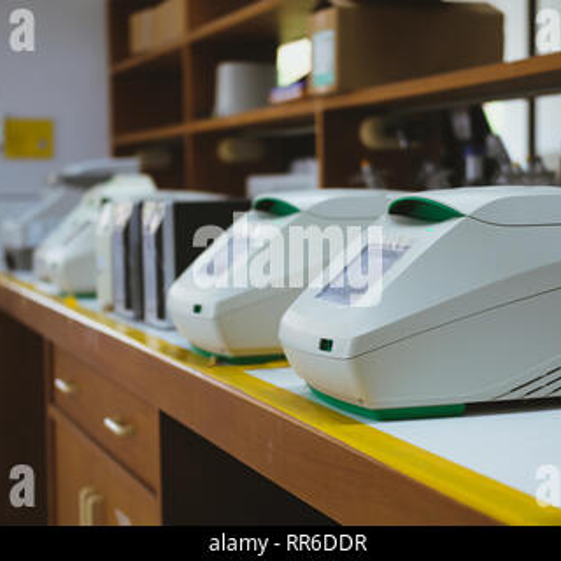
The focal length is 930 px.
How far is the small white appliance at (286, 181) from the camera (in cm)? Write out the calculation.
Endpoints: (245, 183), (318, 171)
Physical size ≈ 19.9 cm
Size in the image = √((318 - 245)² + (183 - 171)²) = 74 px
Distance = focal length × physical size / size in the image = 930 × 19.9 / 74 = 250.1 cm
